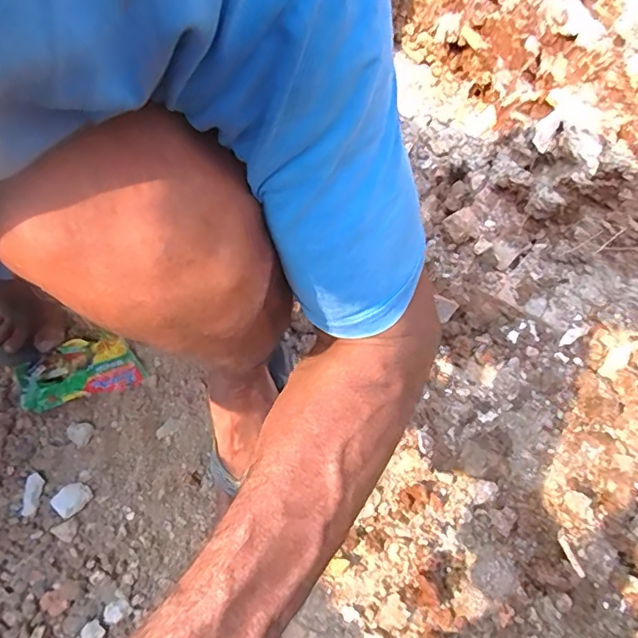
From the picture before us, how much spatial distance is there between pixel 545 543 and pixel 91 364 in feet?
1.873

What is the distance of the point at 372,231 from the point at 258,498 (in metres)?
0.142

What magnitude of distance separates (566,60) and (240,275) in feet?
1.888

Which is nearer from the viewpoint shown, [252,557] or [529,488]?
[252,557]

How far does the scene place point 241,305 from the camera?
22.7 centimetres

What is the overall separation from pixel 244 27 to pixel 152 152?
6.2 centimetres

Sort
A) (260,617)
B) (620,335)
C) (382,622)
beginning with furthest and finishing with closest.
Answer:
1. (620,335)
2. (382,622)
3. (260,617)

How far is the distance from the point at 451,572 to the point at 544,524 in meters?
0.114

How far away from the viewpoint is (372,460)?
11.07 inches

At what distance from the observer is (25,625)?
53.7cm

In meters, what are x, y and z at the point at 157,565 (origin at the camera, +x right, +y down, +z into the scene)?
(-0.177, 0.270, 0.573)

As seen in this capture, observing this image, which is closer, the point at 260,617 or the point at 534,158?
the point at 260,617

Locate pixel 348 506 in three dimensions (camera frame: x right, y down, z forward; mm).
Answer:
(15, 97, 270)

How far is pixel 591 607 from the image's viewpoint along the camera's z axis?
50.7cm

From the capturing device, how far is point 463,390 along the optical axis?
61.7cm

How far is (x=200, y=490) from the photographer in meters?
0.602

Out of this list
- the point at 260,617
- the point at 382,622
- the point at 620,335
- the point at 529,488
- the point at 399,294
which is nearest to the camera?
the point at 260,617

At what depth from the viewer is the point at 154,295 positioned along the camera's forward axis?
205 millimetres

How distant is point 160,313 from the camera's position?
21.2 centimetres

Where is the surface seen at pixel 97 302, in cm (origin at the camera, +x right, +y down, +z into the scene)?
(-8.7, -0.7, 20.5)

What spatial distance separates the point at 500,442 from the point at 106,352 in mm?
497

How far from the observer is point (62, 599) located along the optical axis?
0.549 metres

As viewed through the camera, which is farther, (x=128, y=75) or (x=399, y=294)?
(x=399, y=294)
